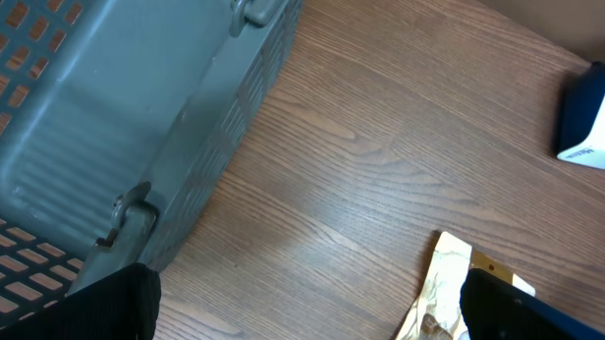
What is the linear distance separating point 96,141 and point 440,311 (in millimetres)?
473

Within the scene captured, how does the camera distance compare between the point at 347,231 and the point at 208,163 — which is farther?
the point at 347,231

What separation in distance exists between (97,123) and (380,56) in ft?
1.22

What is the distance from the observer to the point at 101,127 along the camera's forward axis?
389mm

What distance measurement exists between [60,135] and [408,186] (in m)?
0.43

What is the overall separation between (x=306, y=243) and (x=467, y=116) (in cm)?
27.6

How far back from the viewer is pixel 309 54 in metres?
0.43

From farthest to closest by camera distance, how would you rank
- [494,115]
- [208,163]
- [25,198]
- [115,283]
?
1. [494,115]
2. [25,198]
3. [208,163]
4. [115,283]

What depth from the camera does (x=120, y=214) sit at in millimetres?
194

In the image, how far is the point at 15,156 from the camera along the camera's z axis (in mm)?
371

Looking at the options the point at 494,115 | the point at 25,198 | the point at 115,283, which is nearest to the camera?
the point at 115,283

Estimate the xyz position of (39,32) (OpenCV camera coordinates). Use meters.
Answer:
(-0.298, -0.156, 0.364)

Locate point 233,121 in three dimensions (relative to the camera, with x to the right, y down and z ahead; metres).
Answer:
(-0.060, -0.042, 0.277)

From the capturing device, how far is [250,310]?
39.3 cm

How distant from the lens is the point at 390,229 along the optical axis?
0.41 metres

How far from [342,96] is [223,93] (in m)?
0.23

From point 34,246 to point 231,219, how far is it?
0.20m

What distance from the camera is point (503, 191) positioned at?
42.1 centimetres

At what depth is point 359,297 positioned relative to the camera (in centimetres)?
40.0

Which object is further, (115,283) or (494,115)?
(494,115)

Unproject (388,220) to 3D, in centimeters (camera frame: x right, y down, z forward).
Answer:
(11.1, 6.5, 41.1)

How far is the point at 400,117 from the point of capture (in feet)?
1.39

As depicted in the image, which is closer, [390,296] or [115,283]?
[115,283]
